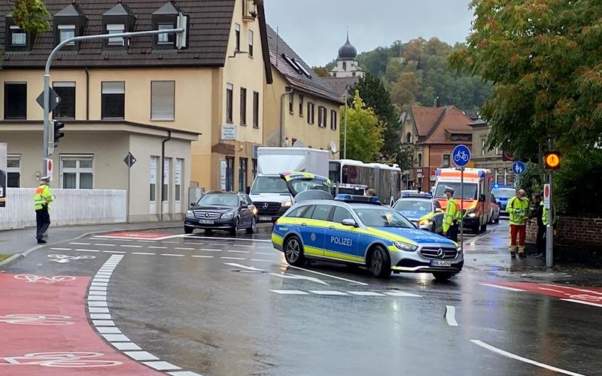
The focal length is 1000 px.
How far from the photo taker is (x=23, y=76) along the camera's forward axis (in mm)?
53406

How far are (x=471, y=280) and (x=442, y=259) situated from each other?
1.50m

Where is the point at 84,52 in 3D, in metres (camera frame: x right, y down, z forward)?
(-11.40, -7.15, 52.78)

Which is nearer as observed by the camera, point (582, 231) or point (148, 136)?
point (582, 231)

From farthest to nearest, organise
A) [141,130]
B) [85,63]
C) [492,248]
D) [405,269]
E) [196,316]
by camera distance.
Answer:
[85,63], [141,130], [492,248], [405,269], [196,316]

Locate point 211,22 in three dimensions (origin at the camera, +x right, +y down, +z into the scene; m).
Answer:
(-4.60, -8.52, 51.69)

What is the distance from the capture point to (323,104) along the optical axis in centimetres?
7125

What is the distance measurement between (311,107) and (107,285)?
51.7m

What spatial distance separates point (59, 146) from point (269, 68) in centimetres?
1897

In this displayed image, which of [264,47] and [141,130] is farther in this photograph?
[264,47]

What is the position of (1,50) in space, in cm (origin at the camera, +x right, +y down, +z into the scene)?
(-1499, -687, 5009)

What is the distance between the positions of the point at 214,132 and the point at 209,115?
93cm

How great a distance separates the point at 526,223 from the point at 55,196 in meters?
16.5

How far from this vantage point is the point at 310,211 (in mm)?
22266

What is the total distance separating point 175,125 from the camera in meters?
51.8

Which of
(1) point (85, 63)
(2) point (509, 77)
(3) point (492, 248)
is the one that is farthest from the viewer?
(1) point (85, 63)

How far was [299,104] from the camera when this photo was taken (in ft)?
214

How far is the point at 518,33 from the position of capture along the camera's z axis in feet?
80.3

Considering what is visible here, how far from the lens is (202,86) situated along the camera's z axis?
51250 mm

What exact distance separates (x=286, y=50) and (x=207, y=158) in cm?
2077

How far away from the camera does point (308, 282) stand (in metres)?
18.8

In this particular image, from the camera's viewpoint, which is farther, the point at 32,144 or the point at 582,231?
the point at 32,144

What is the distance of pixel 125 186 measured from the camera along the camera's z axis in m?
41.8
